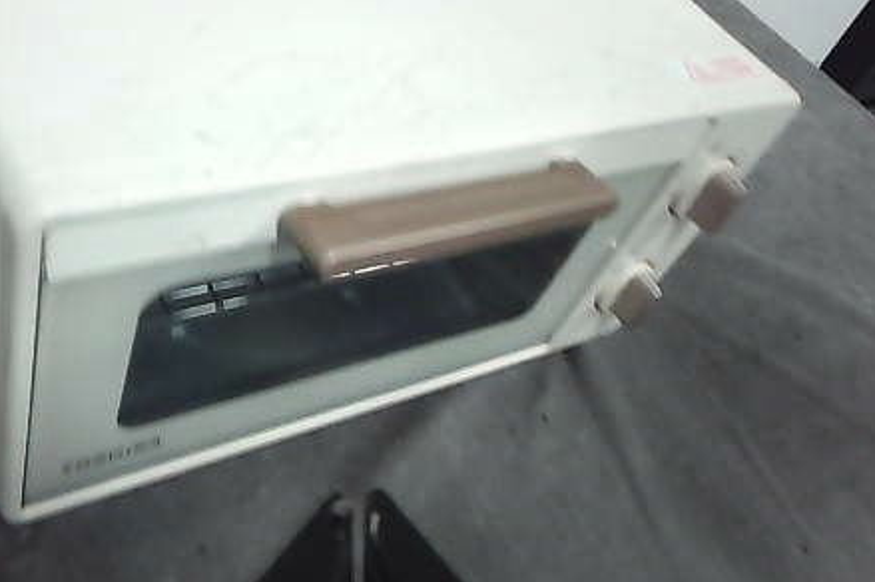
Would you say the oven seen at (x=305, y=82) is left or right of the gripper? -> Left
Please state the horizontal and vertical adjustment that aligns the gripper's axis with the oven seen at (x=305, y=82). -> Left by 2.0 centimetres and up by 3.3 centimetres
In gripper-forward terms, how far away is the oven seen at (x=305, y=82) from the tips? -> Around 21.2 centimetres
